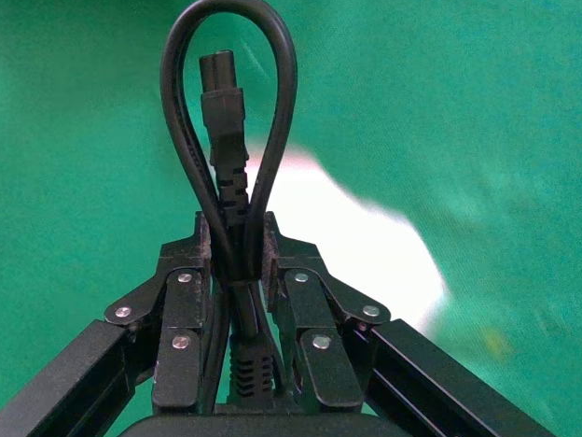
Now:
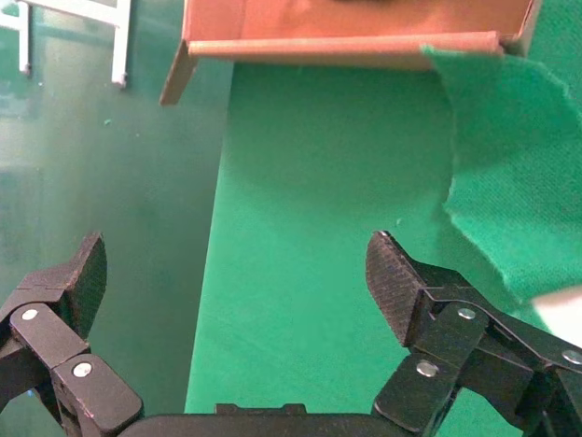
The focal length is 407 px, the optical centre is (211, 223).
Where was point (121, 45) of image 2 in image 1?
out of view
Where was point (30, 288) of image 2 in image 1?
on the gripper
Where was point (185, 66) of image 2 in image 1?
out of view
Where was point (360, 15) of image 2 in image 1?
out of view
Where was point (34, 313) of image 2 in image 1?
on the gripper
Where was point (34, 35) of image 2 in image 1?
out of view
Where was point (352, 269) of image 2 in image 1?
[122, 199]
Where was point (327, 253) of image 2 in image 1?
[104, 185]
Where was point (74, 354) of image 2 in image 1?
on the gripper
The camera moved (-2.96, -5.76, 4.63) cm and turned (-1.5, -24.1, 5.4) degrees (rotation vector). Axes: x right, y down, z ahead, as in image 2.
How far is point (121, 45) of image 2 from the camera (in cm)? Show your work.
In image 1: out of view, so can't triangulate
Depth by eye ≈ 149.7 cm
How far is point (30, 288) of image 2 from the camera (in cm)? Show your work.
In image 1: it moves with the camera, so can't triangulate
Depth by eye ≈ 11.8 cm
